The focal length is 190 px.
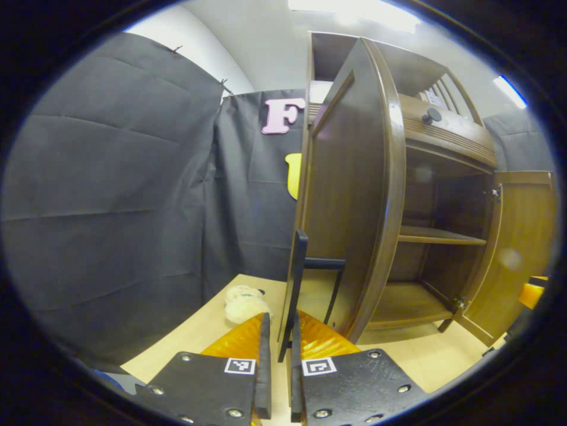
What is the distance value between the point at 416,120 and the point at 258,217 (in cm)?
115.7

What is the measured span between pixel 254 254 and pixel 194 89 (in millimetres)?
1481

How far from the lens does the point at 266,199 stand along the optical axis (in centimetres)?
131.3

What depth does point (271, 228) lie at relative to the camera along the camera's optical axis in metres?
1.314

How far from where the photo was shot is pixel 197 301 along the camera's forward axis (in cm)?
112.8

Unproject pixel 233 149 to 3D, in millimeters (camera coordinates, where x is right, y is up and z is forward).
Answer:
(-375, 550, 1331)

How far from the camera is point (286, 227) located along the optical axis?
4.245 ft

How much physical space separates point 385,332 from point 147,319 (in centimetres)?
116.3

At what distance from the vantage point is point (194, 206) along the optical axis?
117.7cm

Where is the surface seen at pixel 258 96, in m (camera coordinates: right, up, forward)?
(-0.193, 1.115, 1.313)

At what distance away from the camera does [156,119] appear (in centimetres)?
76.7

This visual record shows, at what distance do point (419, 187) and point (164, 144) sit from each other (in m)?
1.346

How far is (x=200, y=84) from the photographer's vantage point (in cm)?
102.6

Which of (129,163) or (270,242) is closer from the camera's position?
(129,163)

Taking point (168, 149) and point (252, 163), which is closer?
point (168, 149)

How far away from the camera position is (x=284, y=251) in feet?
4.273

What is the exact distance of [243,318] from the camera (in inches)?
21.35

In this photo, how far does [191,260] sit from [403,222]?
124.4cm

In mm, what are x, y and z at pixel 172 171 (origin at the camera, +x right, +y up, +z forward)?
(-656, 280, 960)

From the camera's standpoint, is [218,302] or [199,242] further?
[199,242]

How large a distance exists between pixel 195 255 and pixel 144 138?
35.47 inches
